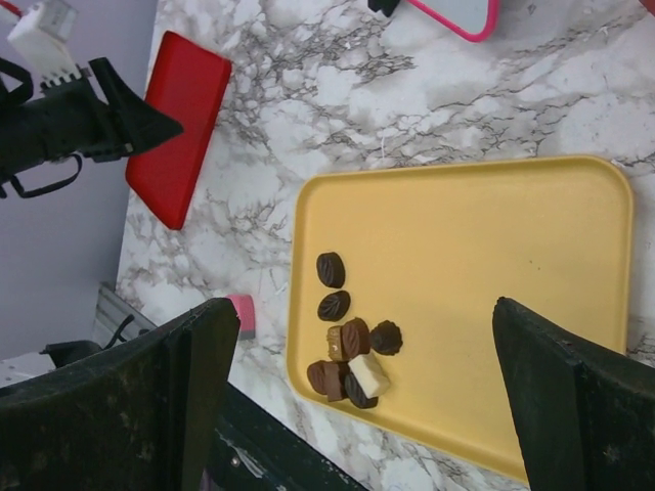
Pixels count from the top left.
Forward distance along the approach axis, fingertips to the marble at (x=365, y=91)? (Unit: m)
0.303 meters from the fingertips.
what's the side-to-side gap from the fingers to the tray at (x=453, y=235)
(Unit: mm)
Just about 65 millimeters right.
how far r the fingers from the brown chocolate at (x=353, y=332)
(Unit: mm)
254 millimeters, roughly.
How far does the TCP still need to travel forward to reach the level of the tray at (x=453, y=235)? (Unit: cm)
About 15.2 centimeters along the axis.
